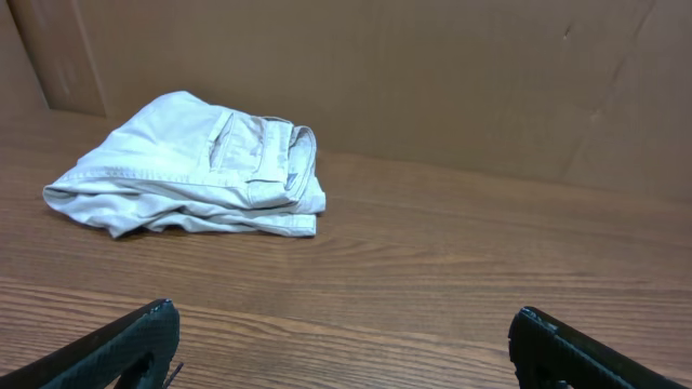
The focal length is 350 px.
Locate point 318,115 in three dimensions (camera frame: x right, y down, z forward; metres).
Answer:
(-0.046, -0.134, 0.581)

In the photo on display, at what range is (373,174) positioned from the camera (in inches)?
22.00

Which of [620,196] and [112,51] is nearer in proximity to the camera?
[112,51]

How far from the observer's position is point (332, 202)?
1.534ft

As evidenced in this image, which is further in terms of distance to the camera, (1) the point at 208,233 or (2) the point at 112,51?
(2) the point at 112,51

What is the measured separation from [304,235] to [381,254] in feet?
0.29

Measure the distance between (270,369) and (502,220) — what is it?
1.212ft

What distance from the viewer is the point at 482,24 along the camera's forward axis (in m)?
0.49

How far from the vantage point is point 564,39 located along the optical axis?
502mm

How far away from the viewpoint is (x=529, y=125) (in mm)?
574

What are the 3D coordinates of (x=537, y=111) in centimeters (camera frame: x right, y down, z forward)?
(30.8, -13.6, 56.1)

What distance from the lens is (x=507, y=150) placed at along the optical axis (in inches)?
23.60

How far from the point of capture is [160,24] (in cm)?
51.6

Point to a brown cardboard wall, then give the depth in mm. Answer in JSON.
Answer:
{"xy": [433, 76], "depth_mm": 538}

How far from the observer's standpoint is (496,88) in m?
0.54

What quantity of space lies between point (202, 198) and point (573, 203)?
21.74 inches

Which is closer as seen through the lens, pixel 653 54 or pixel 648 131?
pixel 653 54
